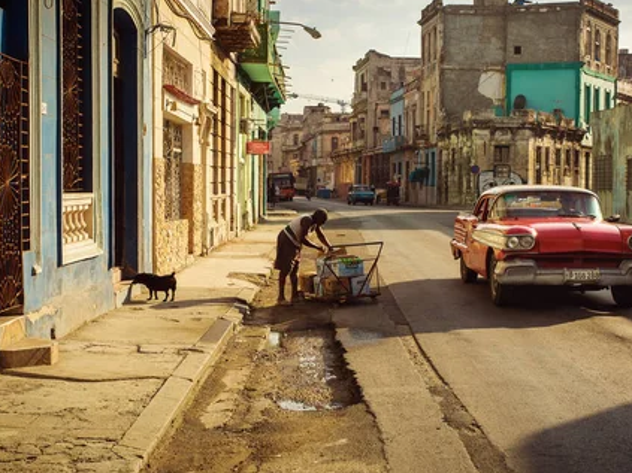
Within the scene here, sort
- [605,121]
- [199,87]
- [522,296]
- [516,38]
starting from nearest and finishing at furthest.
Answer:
[522,296], [199,87], [605,121], [516,38]

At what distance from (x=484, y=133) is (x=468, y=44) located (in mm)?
9612

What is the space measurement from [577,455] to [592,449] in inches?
5.9

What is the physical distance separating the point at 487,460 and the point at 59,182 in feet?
17.4

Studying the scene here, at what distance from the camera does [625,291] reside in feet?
33.2

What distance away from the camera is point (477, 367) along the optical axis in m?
7.02

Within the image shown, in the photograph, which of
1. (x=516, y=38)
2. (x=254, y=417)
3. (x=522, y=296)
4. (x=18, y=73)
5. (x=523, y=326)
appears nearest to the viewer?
(x=254, y=417)

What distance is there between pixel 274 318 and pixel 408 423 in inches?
205

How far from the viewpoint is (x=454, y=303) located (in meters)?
10.8

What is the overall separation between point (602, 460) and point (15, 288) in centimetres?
508

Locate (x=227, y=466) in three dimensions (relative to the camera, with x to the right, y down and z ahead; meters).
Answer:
(-0.52, 1.36, 4.91)

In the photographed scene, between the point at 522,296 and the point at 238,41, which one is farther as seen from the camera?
the point at 238,41

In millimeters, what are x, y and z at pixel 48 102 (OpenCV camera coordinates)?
(-2578, -1298, 7926)

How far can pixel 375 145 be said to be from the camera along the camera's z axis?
77053mm

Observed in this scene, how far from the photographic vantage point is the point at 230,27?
58.3 ft

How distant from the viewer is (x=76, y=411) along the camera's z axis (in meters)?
5.57

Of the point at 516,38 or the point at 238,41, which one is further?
the point at 516,38

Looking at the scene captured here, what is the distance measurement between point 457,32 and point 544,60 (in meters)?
6.39

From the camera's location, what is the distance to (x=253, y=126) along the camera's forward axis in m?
28.1

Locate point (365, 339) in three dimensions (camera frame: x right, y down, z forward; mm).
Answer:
(518, 1080, 8618)

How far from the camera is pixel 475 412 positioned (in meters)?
5.66

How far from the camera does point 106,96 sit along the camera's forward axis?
9.70 m

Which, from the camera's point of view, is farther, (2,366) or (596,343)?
(596,343)
